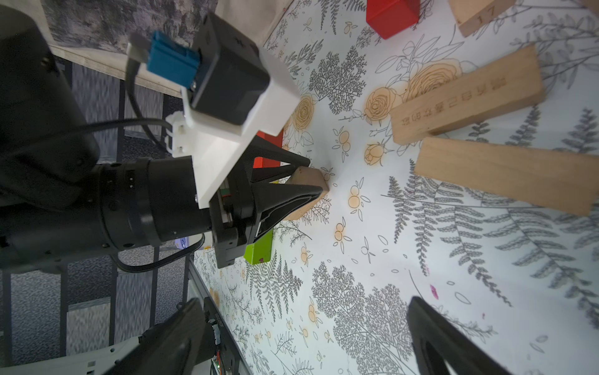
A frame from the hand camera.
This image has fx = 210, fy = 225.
Check whether the green block at (259, 250) sits less than 53 cm away from the jaw tips.
yes
to reach the red block at (392, 16) the gripper should move how much each direction in its frame
Measure in cm.
right 6 cm, up 13 cm, forward 13 cm
closest to fingertips? the plain wood block at (475, 13) / the plain wooden block at (550, 178)
the plain wooden block
